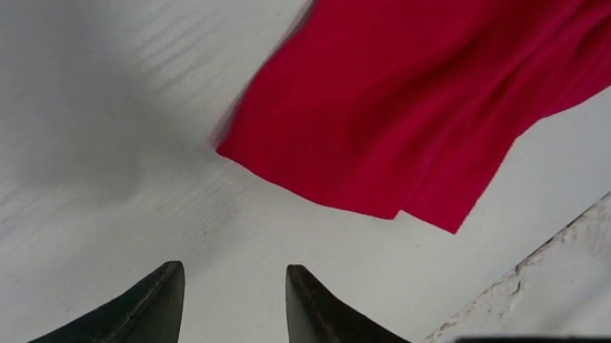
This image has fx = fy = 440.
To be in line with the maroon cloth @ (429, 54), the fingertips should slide 79 millimeters to the right.
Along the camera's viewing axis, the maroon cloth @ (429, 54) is 180 millimeters out.
